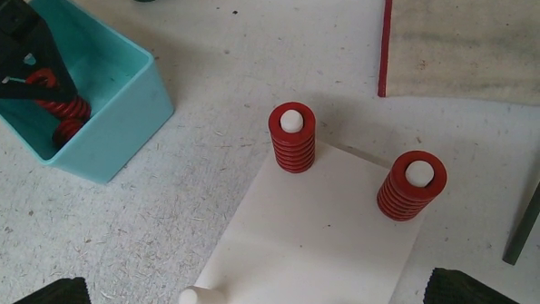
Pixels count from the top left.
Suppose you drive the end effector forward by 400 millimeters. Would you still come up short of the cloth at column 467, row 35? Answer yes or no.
No.
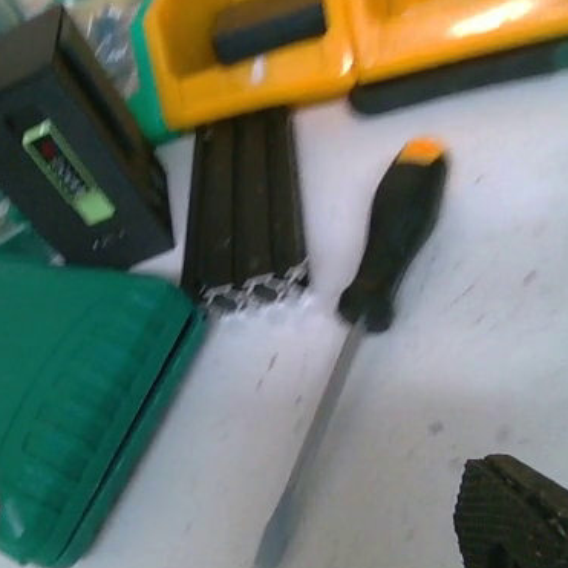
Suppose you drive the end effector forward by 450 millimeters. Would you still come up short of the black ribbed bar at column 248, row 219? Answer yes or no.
No.
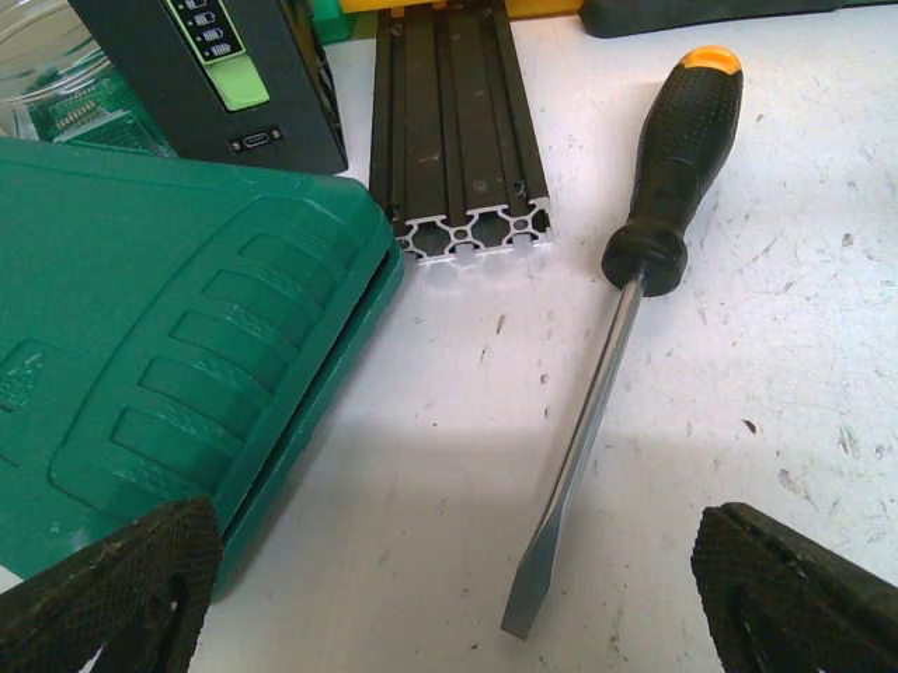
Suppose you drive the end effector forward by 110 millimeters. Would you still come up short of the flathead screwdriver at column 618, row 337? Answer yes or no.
No.
